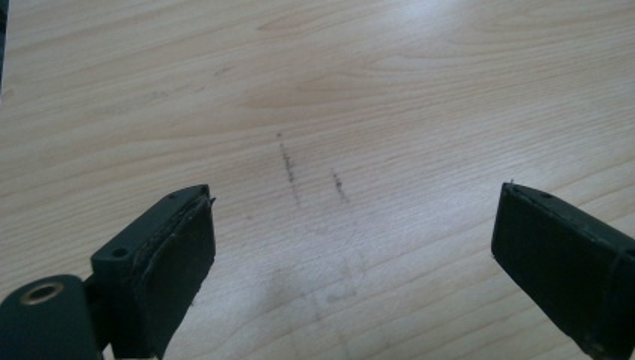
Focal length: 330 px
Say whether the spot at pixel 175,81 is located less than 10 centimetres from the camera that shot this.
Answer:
No.
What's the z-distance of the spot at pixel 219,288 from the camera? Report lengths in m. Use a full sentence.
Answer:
From where the picture was taken, the spot at pixel 219,288 is about 0.140 metres away.
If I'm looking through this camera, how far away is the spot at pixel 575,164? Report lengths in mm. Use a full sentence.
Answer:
From the viewpoint of this photo, the spot at pixel 575,164 is 153 millimetres away.
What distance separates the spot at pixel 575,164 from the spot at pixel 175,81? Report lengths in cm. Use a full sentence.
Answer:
The Euclidean distance from the spot at pixel 575,164 to the spot at pixel 175,81 measures 21.6 centimetres.
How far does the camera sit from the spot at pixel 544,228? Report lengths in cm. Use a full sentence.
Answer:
Measured from the camera, the spot at pixel 544,228 is 7.8 centimetres away.
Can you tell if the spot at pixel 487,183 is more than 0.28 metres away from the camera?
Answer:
No.
